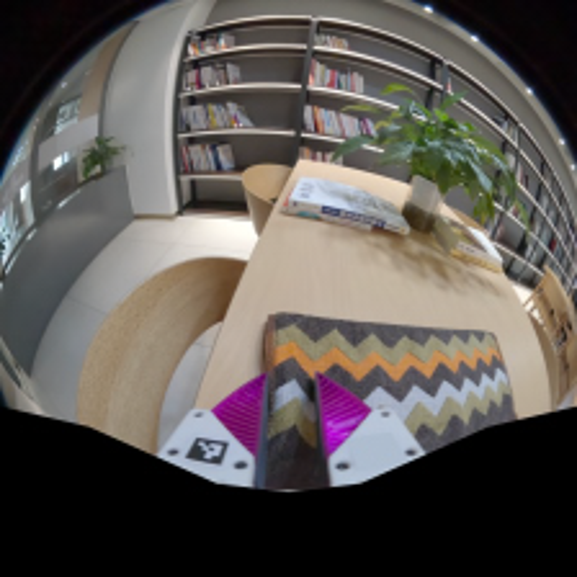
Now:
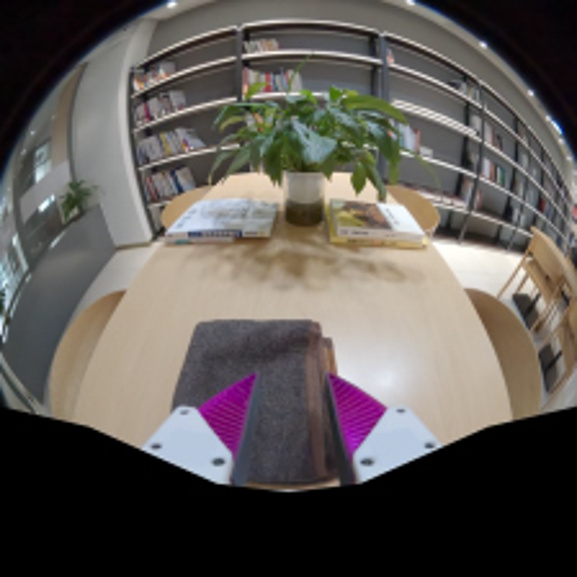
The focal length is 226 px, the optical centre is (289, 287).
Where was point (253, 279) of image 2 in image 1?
[415, 274]
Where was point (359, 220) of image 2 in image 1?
[466, 238]
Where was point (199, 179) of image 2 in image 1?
[239, 159]
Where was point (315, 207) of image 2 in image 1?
[433, 217]
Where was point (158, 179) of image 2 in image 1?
[195, 150]
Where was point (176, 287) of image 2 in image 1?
[336, 267]
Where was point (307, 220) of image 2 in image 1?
[423, 226]
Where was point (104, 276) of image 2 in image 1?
[118, 244]
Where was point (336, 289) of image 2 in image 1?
[472, 296]
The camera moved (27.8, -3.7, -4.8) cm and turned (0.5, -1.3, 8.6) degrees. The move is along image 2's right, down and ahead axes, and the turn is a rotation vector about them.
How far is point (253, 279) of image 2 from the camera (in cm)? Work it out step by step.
Same point in image 1: (415, 274)
Lens distortion: too large to triangulate
Depth by eye ≈ 38.3 cm
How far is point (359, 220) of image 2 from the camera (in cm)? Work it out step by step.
Same point in image 1: (466, 238)
Lens distortion: too large to triangulate
Depth by eye ≈ 45.9 cm
